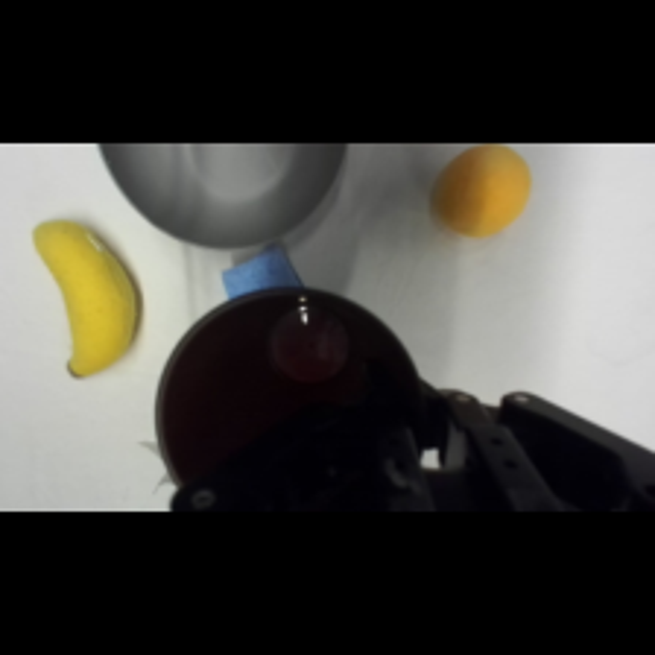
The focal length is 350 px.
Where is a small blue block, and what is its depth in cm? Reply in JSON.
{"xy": [264, 273], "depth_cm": 27.9}
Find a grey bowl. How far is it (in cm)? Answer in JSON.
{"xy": [220, 191], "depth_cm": 30.2}
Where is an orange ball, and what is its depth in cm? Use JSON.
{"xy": [481, 191], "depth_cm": 25.8}
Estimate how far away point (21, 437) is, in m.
0.371
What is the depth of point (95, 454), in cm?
37.5
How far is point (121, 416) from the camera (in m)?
0.363
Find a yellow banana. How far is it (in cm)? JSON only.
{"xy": [92, 296], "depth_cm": 28.9}
